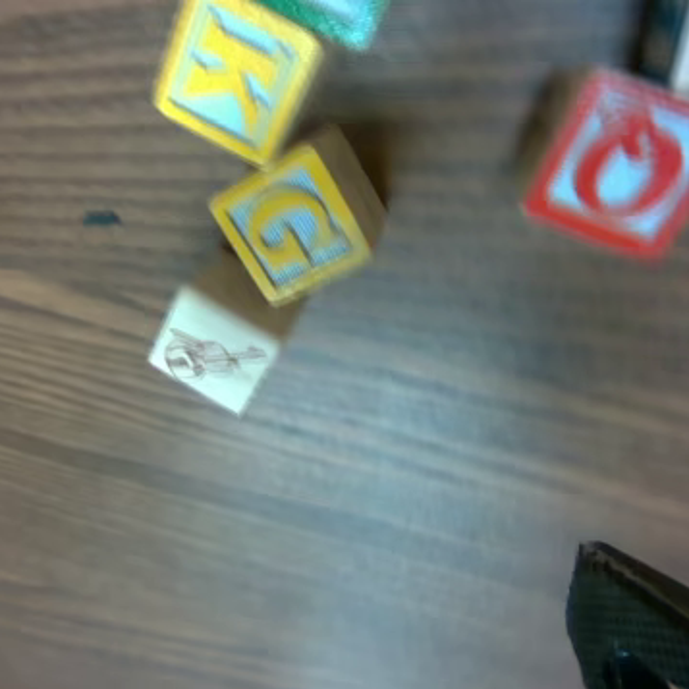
distance from camera to the yellow-faced cube at (240, 66)?
Options: 13.2 cm | 26.3 cm

13.2 cm

how much further does the gripper need to advance to be level with the pale violin block at (222, 336)
Options: 8.1 cm | 13.6 cm | 4.8 cm

8.1 cm

Should the arm shift up or down, in the image from its camera, to be aimed at the yellow-faced cube at (240, 66)?
Options: down | up

up

